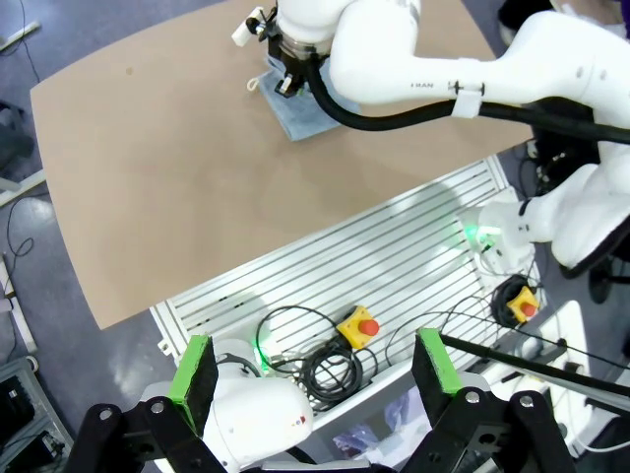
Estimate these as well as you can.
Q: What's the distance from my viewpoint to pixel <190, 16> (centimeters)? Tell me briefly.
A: Looking through the camera, pixel <190, 16> is about 68.9 cm away.
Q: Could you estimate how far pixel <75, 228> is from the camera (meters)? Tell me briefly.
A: The depth of pixel <75, 228> is 0.626 m.
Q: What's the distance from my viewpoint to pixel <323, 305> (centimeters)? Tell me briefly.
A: From the viewpoint of this photo, pixel <323, 305> is 86.2 cm away.
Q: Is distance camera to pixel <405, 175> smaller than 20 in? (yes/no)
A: No.
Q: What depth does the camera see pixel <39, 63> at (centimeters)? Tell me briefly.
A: The distance from the camera to pixel <39, 63> is 137.7 cm.
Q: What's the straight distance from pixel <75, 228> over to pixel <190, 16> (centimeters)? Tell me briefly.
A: From pixel <75, 228> to pixel <190, 16> it is 54.7 cm.
